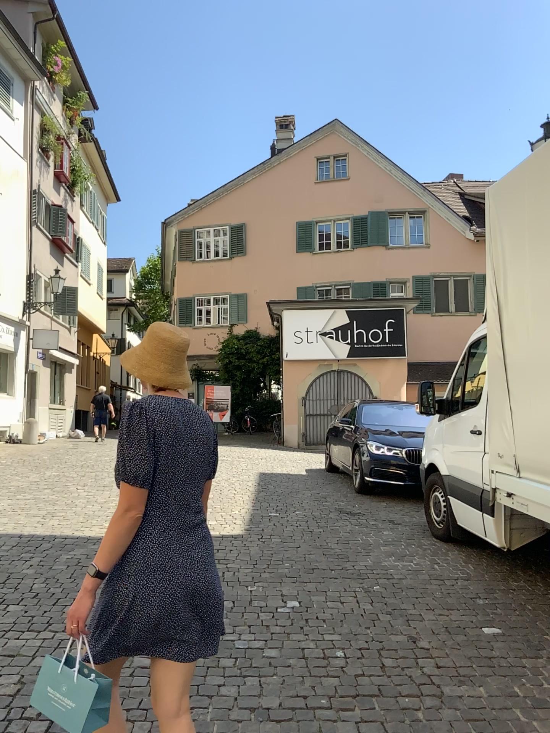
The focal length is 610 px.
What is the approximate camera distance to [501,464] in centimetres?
451

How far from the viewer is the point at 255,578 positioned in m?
4.74

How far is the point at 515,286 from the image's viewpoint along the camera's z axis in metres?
4.39

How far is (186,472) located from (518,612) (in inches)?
128

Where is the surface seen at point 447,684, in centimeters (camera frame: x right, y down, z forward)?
(90, 169, 322)

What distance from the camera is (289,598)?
4363 mm

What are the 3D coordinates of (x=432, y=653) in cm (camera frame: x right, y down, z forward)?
(92, 169, 358)

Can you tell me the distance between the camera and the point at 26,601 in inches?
156

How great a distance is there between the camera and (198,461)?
6.70ft

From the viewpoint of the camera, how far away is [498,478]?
14.9 ft

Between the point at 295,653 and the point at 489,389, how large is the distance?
2.39 m

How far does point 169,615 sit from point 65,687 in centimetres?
35

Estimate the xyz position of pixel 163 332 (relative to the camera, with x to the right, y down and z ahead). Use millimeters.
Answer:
(-376, -107, 2037)

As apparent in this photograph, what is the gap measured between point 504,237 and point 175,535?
138 inches

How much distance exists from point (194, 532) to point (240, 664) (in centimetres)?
176

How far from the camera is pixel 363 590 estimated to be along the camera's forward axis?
4.55 meters

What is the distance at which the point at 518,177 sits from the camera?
4.35m
